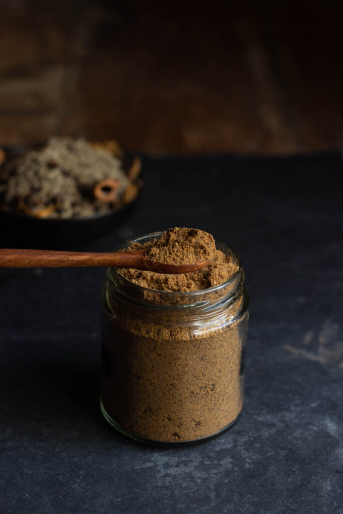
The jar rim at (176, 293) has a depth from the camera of 18.2 in.
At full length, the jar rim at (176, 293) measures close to 2.5 in.
